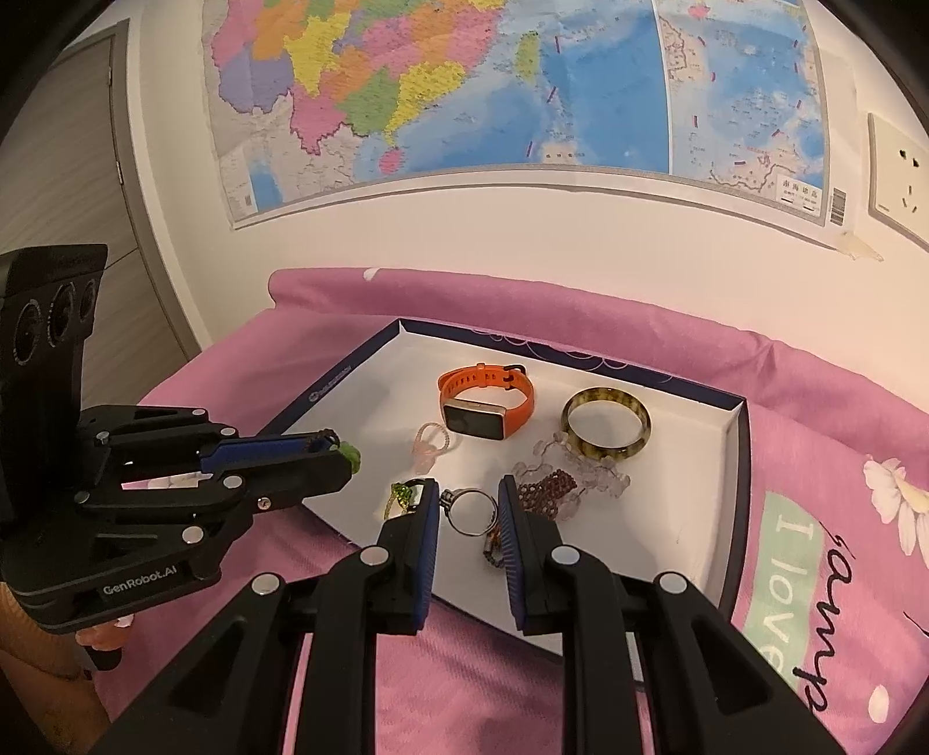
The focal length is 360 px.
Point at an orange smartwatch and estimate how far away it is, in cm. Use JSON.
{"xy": [469, 417], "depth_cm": 22.7}
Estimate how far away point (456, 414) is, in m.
0.230
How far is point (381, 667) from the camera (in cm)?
13.2
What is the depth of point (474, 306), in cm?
34.9
